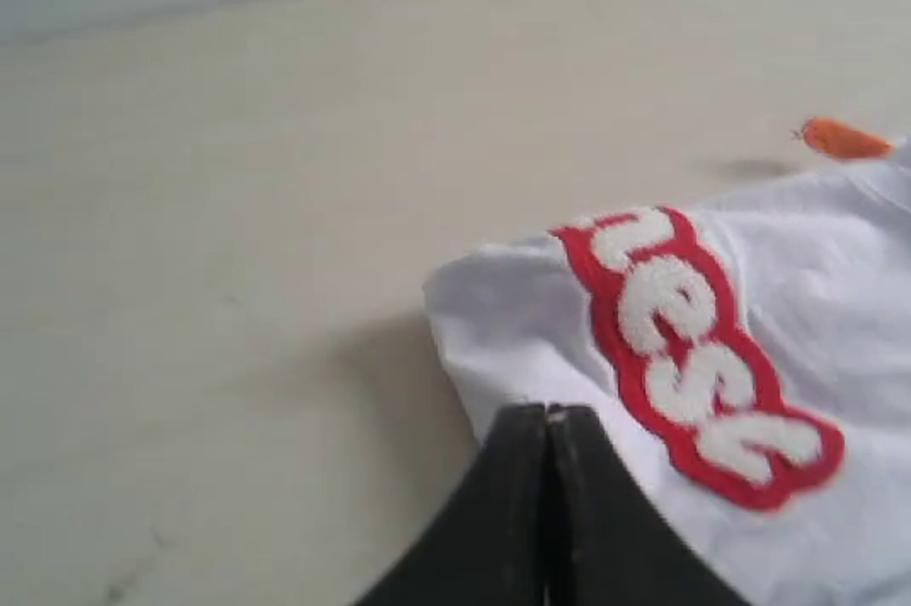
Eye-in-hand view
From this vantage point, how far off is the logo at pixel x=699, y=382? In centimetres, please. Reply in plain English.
Looking through the camera, the logo at pixel x=699, y=382 is about 35.3 cm away.
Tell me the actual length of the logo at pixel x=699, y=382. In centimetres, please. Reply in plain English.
The overall length of the logo at pixel x=699, y=382 works out to 13.5 cm.
